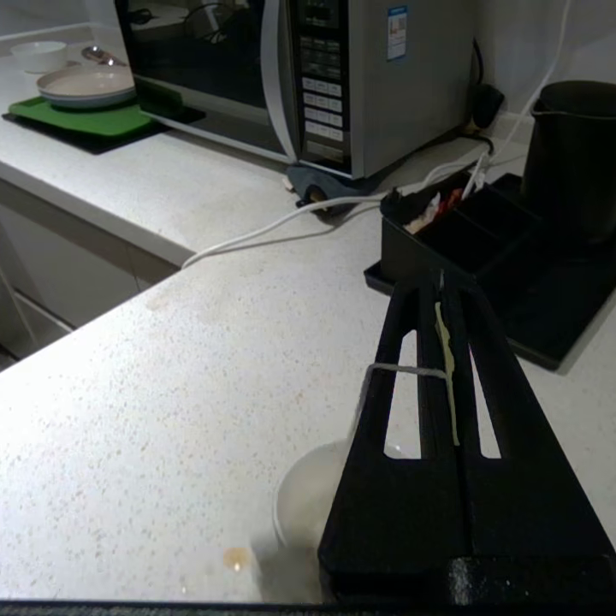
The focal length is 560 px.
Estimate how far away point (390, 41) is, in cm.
72.4
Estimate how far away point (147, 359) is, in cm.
54.1
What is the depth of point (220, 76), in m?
0.823
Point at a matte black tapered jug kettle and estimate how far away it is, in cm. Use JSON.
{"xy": [579, 189], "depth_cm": 63.1}
